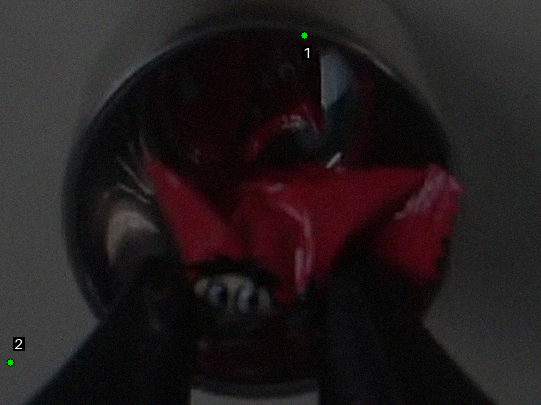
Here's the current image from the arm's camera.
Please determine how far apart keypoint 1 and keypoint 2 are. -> 148 mm.
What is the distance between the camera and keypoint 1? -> 143 mm.
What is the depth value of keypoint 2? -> 253 mm.
